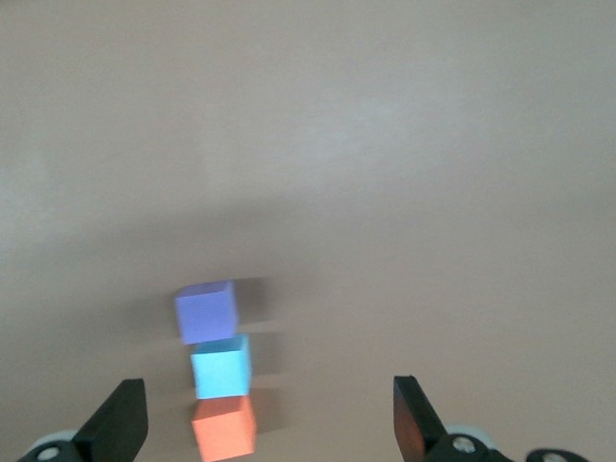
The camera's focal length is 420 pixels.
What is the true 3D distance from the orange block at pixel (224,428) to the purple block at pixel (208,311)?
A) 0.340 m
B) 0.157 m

B)

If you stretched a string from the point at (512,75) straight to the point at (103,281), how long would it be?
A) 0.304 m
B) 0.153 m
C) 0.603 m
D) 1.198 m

C)

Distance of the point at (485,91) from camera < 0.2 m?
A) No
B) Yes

A)

